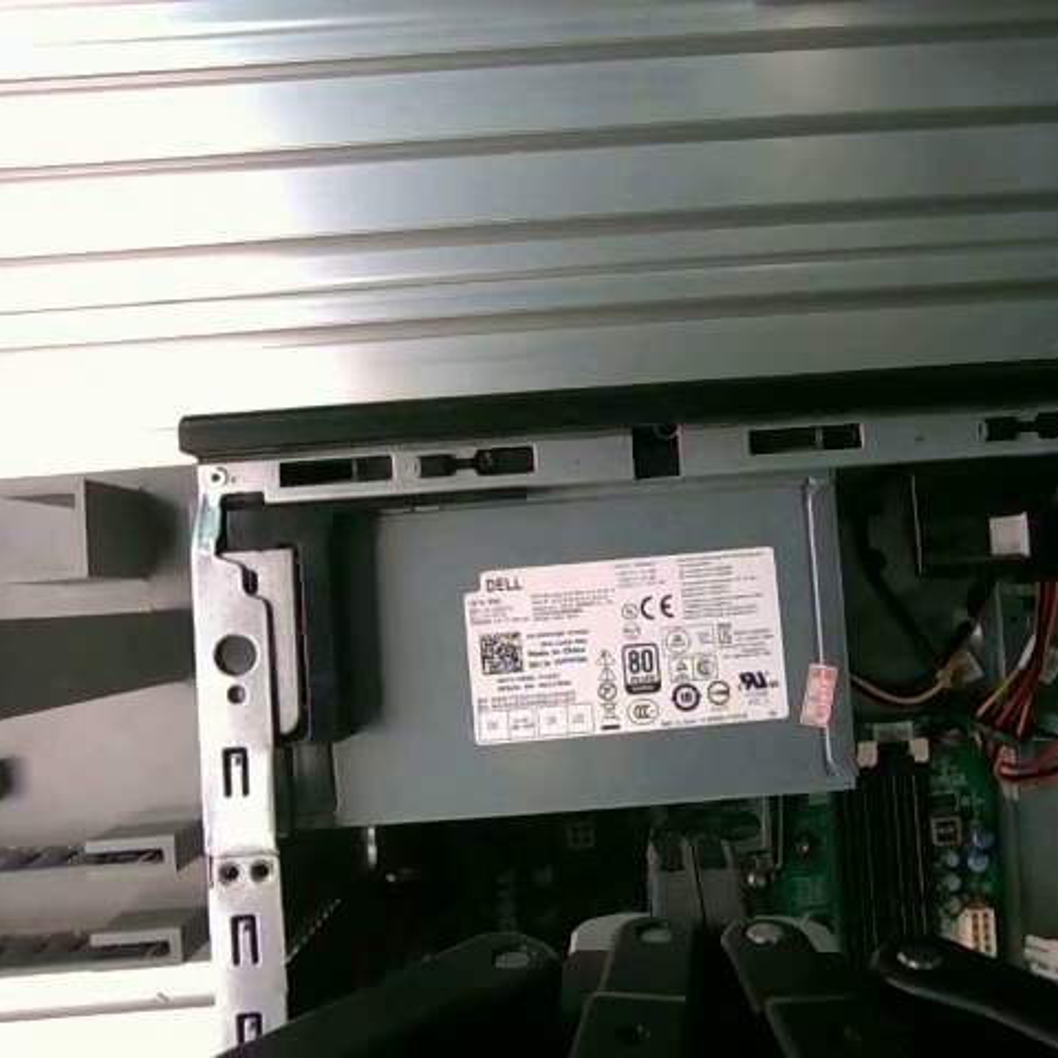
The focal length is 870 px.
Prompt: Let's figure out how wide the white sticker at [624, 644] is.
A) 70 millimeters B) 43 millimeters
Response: B

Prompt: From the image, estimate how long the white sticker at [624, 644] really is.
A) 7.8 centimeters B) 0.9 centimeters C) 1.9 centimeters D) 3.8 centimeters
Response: A

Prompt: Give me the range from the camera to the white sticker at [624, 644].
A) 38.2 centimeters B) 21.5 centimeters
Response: B

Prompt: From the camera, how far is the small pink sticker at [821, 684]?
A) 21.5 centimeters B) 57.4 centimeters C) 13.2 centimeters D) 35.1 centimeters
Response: A

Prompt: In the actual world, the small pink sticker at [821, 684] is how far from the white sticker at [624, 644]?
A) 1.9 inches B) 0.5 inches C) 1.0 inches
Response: A

